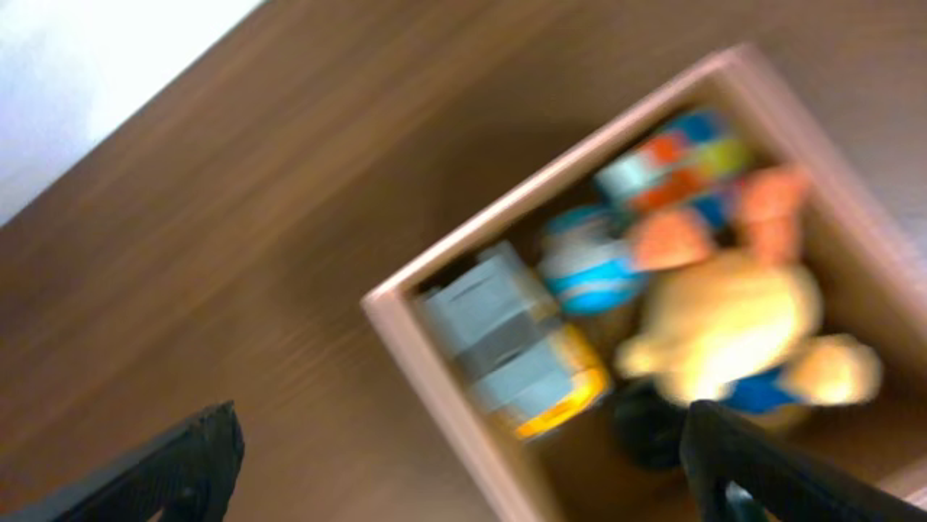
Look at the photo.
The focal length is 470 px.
Input: For alignment with the cream plush toy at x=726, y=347, what lateral step should the arm take?
A. 110mm to the right B. 110mm to the left
Output: A
Input: Along the gripper's pointing direction, how far is the fingertip plane from the cream plush toy?
A. 90mm B. 25mm C. 13mm D. 47mm
Output: A
